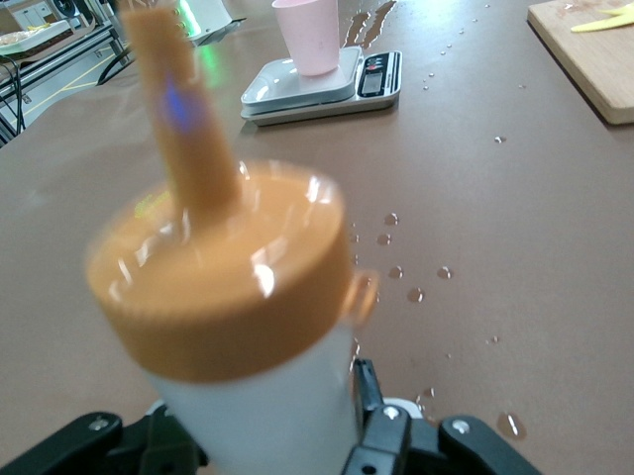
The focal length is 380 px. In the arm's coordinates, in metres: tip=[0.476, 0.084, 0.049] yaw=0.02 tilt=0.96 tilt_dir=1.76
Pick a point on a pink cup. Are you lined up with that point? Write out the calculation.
Pink cup: at (309, 22)
Spot straight below the gripper: (326, 429)
Gap right in the image ≈ 0.018 m (as if seen from straight overhead; perspective puts the point's pixel left of the landing spot)
Gap up in the image ≈ 0.404 m
Image right, in the arm's axes = (cos(yaw), sin(yaw)) = (cos(0.02), sin(0.02)) = (1.000, 0.020)
Image up, in the arm's axes = (-sin(yaw), cos(yaw)) = (-0.020, 1.000)
Move = gap right × image right + gap up × image up = 0.018 × (1.000, 0.020) + 0.404 × (-0.020, 1.000) = (0.010, 0.404) m
Target = tip + move = (0.476, 0.084) + (0.010, 0.404) = (0.486, 0.488) m
Distance to move = √(0.010² + 0.404²) = 0.404 m
Lined up (within 0.02 m)? 0.404 ≥ 0.02, so no
